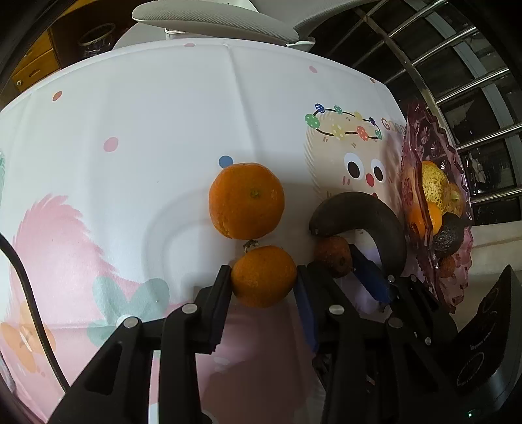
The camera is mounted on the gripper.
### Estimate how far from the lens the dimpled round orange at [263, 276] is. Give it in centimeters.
Roughly 9.8 centimeters

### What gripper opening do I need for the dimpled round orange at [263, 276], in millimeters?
Roughly 36 millimeters

